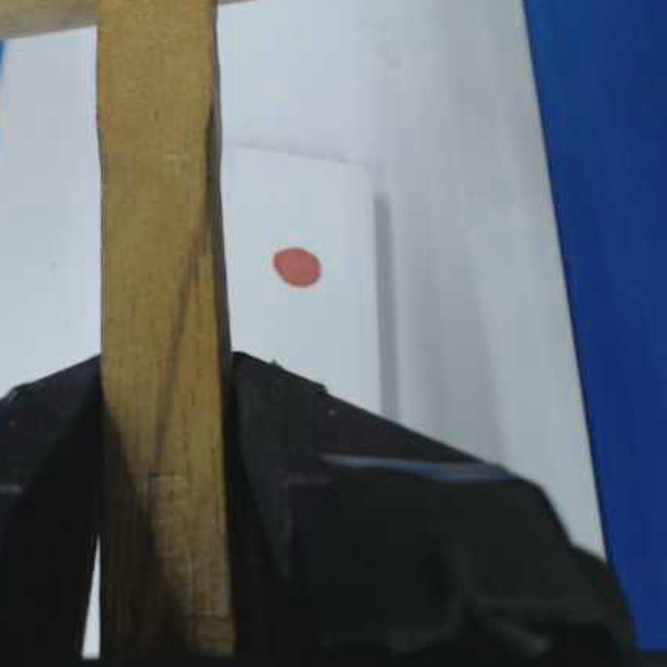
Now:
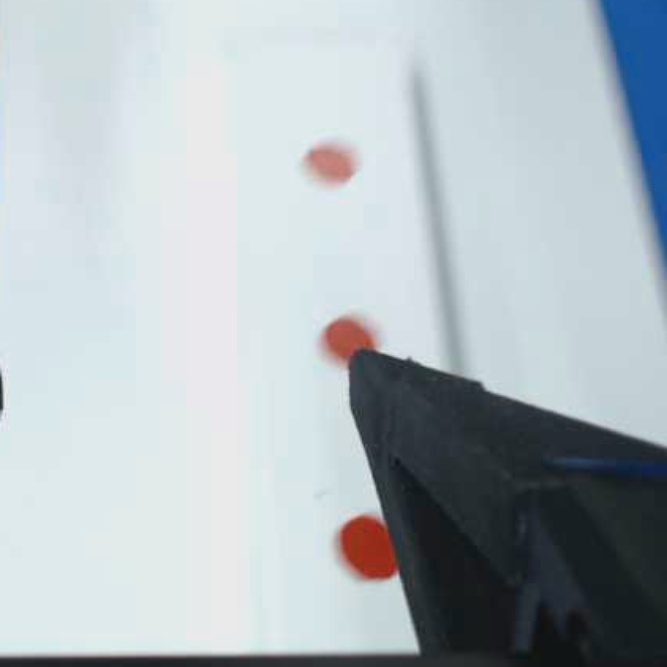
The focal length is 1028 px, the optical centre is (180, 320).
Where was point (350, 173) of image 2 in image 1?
[312, 279]
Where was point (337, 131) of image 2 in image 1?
[305, 243]
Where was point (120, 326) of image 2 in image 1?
hidden
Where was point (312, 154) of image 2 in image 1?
[281, 257]
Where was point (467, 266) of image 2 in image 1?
[408, 380]
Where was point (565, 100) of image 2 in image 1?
[513, 238]
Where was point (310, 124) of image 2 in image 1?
[282, 229]
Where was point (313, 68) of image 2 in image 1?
[290, 177]
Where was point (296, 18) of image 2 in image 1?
[279, 128]
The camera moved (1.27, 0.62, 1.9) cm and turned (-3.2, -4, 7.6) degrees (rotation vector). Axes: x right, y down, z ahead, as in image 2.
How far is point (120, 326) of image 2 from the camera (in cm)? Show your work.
Match in image 1: hidden, so can't triangulate
Estimated depth ~ 33.5 cm
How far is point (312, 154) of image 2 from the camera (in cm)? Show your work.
Match in image 1: (281, 257)
Lens distortion: small
Corrected for the turn = (281, 257) rotated by (3.2, 4, -7.6) degrees = (341, 181)
Parallax in x = 341 - 312 = 29 px
Pixels from centre = 341 - 180 = 161 px
Depth = (focal length * move right - pixels from centre * move ahead) / parallax = (1028 * 1.27 - 161 * 1.9) / 29 = (1305.56 - 305.9) / 29 = 999.66 / 29 = 34.5 cm
